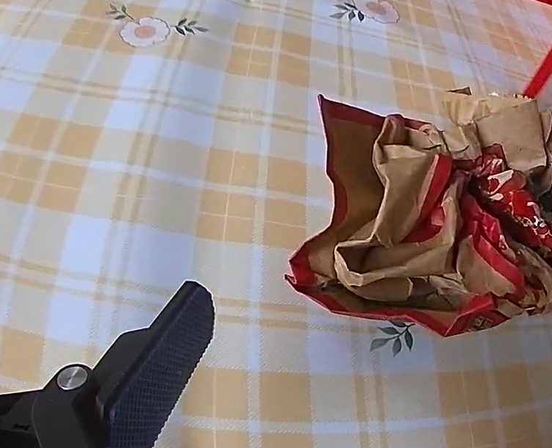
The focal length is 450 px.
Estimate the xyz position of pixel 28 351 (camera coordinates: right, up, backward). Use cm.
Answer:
(-9.9, -5.2, -15.4)

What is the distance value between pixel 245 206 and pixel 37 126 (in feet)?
0.374

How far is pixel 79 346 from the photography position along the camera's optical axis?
6.30 inches

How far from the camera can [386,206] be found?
15.3 cm

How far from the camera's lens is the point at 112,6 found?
255mm

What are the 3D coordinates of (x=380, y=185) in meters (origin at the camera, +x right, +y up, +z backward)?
(0.037, 0.014, -0.159)

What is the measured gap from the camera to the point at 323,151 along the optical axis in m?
0.230

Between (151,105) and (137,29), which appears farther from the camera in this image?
(137,29)

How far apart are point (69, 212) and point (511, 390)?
0.212 m

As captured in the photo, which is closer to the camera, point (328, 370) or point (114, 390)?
point (114, 390)

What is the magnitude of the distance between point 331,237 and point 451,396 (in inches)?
3.64

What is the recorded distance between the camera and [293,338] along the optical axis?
0.589ft

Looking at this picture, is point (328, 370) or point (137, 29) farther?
point (137, 29)

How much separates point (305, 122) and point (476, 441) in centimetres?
18.0

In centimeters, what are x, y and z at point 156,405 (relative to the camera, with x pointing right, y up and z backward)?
(-2.7, -3.9, -8.9)

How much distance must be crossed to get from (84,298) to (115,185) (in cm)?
5.4

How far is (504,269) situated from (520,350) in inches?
2.94

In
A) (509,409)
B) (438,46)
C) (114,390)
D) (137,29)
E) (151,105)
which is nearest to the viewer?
(114,390)

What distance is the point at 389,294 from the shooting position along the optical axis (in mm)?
148

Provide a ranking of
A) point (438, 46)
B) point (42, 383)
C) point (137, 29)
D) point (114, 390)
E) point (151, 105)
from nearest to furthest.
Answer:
point (114, 390) < point (42, 383) < point (151, 105) < point (137, 29) < point (438, 46)

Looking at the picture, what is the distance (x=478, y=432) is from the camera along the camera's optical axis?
16.9 cm

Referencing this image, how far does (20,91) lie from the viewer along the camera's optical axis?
209mm

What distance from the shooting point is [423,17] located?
12.73 inches
